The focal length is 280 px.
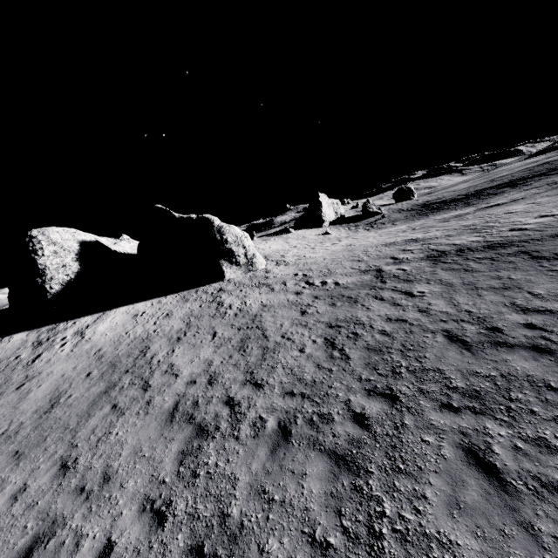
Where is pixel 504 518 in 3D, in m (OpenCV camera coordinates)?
(3.40, 3.61, 4.21)

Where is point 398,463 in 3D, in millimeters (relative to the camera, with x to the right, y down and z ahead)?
(2331, 3612, 5465)

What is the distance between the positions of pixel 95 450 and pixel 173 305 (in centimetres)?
1239

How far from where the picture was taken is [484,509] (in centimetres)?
438

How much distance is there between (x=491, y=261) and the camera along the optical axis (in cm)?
1337

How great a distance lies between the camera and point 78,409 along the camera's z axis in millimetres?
10547

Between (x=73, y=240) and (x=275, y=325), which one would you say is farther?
(x=73, y=240)

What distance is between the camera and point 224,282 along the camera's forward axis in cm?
2323

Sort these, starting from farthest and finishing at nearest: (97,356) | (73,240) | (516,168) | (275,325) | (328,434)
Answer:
(516,168) → (73,240) → (97,356) → (275,325) → (328,434)

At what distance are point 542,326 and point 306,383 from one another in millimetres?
6928

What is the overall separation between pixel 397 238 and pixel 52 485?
90.4 feet

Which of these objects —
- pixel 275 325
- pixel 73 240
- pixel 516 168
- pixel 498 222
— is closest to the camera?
pixel 275 325

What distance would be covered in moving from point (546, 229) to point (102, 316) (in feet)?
93.0

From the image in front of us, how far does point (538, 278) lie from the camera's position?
10.5 metres

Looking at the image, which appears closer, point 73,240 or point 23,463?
point 23,463

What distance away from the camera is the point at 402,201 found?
7500cm

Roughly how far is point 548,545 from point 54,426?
1323 cm

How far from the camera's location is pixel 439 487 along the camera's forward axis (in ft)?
15.9

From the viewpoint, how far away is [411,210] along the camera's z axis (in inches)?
2210

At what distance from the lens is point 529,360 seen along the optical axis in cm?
691

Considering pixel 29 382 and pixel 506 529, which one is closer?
pixel 506 529

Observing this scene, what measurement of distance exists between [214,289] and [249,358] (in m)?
12.0

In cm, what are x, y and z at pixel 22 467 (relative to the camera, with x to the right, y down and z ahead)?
(-766, 563, 832)
